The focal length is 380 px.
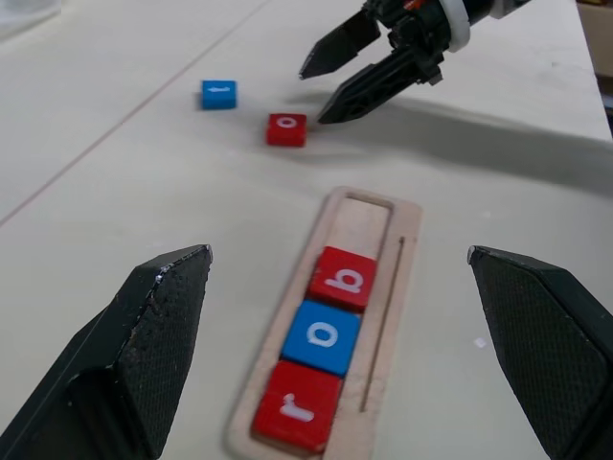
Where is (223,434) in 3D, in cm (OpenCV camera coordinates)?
(-3.4, 8.4, 15.5)

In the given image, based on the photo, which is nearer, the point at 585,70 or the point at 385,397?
the point at 385,397

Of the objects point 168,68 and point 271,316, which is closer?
point 271,316

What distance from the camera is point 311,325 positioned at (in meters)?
0.182

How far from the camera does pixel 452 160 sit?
0.280 meters

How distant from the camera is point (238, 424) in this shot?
6.17 inches

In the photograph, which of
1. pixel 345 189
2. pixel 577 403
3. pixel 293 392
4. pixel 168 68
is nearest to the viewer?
pixel 577 403

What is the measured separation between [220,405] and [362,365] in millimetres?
66

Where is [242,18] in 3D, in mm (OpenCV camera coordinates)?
(-70, -239, 418)

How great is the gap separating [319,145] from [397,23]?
96 mm

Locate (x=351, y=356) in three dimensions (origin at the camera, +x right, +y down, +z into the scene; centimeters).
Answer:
(2.1, 5.8, 17.5)

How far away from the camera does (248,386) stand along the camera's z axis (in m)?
0.166

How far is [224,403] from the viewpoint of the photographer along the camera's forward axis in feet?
0.534

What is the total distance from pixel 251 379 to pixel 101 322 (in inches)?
4.61

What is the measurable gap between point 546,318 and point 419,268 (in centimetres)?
14.8

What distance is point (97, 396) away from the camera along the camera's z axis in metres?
0.057

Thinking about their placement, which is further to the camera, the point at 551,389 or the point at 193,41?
the point at 193,41

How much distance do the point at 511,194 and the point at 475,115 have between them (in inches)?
3.78

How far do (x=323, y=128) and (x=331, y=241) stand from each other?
0.112 metres

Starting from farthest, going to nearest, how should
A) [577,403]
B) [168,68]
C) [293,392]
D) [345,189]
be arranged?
[168,68], [345,189], [293,392], [577,403]

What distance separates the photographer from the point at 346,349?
17.5cm

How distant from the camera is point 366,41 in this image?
30.6 centimetres

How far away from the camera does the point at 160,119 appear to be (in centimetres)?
29.2
